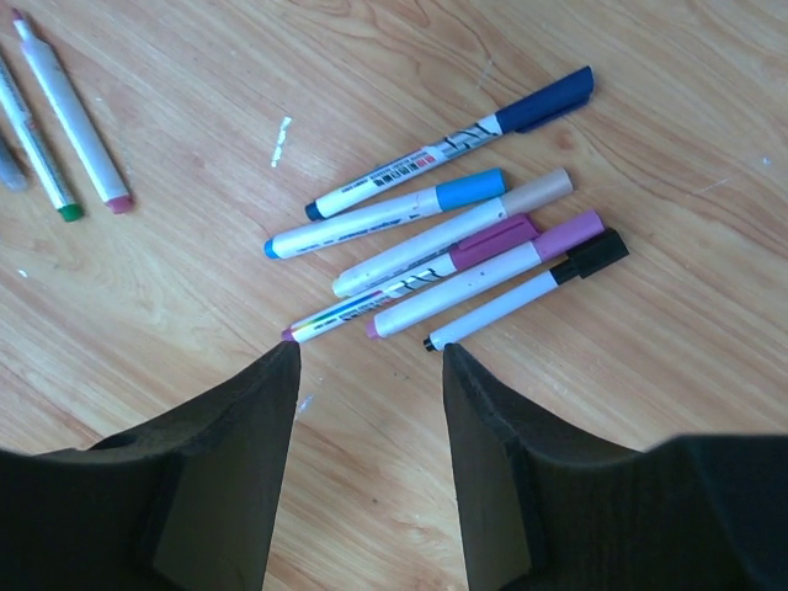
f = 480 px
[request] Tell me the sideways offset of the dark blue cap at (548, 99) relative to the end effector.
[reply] Right 2.9 in.
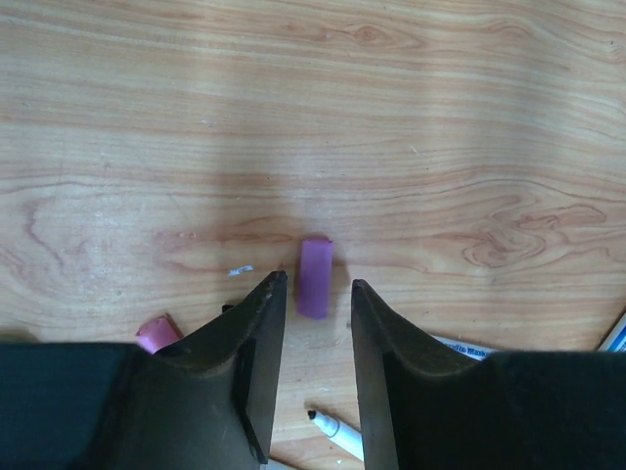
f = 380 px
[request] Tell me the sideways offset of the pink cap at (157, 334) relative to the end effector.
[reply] Left 2.2 in.
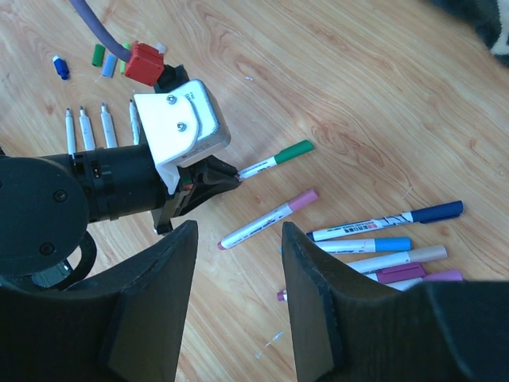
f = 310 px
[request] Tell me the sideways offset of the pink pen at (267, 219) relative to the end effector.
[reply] Right 0.9 in.
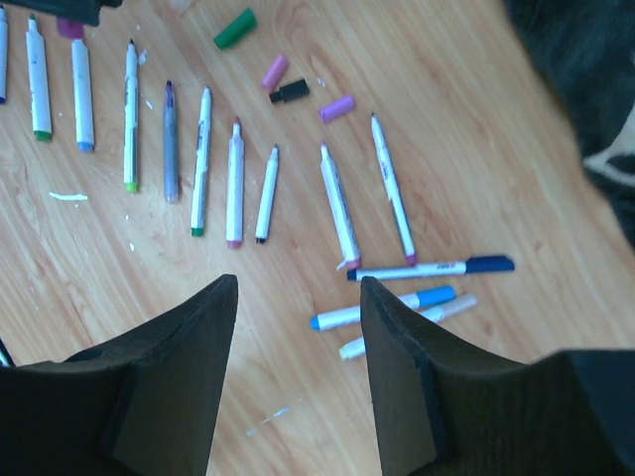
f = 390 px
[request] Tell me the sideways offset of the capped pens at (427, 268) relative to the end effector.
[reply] Right 4.0 in.
